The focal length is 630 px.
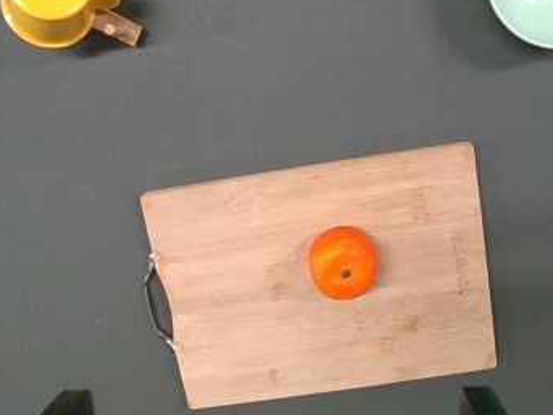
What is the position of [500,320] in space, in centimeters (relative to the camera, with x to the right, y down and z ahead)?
(23.5, 11.8, 64.1)

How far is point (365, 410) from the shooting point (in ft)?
2.219

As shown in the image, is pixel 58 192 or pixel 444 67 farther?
pixel 58 192

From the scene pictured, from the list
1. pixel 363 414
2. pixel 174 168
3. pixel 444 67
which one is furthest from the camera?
pixel 363 414

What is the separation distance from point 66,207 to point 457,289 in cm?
40.7

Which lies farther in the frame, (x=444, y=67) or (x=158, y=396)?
(x=158, y=396)

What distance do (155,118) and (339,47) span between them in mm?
193

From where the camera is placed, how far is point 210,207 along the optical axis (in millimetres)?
629

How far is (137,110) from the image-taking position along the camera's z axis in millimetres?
625

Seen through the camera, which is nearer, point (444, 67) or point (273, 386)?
point (444, 67)

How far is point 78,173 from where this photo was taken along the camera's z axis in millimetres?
644

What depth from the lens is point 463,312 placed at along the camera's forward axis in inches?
24.87

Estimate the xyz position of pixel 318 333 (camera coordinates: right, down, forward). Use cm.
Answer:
(4.5, 13.1, 65.2)

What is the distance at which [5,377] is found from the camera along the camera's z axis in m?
0.702

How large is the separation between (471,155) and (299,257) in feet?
0.650

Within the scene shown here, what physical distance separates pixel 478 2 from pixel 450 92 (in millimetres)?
88

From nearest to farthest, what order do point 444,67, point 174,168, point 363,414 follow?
point 444,67
point 174,168
point 363,414

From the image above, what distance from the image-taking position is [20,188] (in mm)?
653

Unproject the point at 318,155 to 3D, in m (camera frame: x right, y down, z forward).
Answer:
(0.043, -0.051, 0.619)

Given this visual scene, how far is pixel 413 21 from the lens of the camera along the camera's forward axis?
0.582 meters

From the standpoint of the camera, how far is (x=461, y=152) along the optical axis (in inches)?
23.40

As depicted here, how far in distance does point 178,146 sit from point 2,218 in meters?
0.200

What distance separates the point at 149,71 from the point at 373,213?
26.0cm
